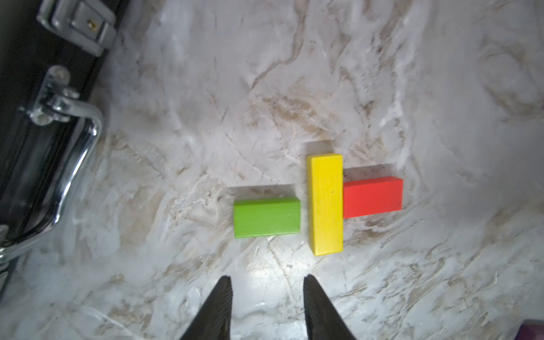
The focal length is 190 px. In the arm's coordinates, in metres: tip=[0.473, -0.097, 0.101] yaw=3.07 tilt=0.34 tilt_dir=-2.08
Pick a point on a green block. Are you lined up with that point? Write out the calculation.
Green block: at (269, 216)
Going straight down, the gripper lands at: (256, 222)
Error right in the image ≈ 0.012 m
Error up in the image ≈ 0.005 m
Image right, in the arm's axes = (cos(yaw), sin(yaw)) = (cos(3.07), sin(3.07)) = (-0.997, 0.072)
Image up, in the arm's axes = (-sin(yaw), cos(yaw)) = (-0.072, -0.997)
Move = error right × image right + error up × image up = 0.012 × (-0.997, 0.072) + 0.005 × (-0.072, -0.997) = (-0.012, -0.004) m
New position = tip + move = (0.473, -0.097) + (-0.012, -0.004) = (0.461, -0.101) m
Distance to move = √((-0.012)² + (-0.004)²) = 0.013 m
Lined up (within 0.02 m)? 0.013 < 0.02, so yes
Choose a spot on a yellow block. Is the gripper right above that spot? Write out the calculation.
Yellow block: at (325, 174)
Going straight down, the gripper lands at: (256, 222)
Error right in the image ≈ 0.062 m
Error up in the image ≈ 0.039 m
Image right, in the arm's axes = (cos(yaw), sin(yaw)) = (cos(3.07), sin(3.07)) = (-0.997, 0.072)
Image up, in the arm's axes = (-sin(yaw), cos(yaw)) = (-0.072, -0.997)
Move = error right × image right + error up × image up = 0.062 × (-0.997, 0.072) + 0.039 × (-0.072, -0.997) = (-0.065, -0.034) m
New position = tip + move = (0.473, -0.097) + (-0.065, -0.034) = (0.408, -0.131) m
Distance to move = √((-0.065)² + (-0.034)²) = 0.073 m
Lined up (within 0.02 m)? 0.073 ≥ 0.02, so no
